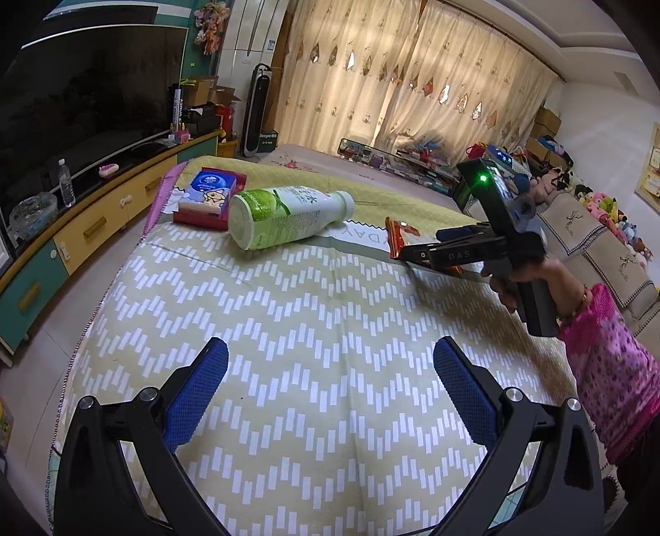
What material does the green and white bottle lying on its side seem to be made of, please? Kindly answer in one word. Plastic
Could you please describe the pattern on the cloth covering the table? It has rows of small white rectangular dashes arranged in a zigzag on a beige background.
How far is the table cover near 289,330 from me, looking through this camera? 19.7 cm.
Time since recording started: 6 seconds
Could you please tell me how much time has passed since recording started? 6 seconds
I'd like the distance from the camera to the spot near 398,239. 32.2 cm.
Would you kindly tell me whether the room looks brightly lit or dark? Brightly lit
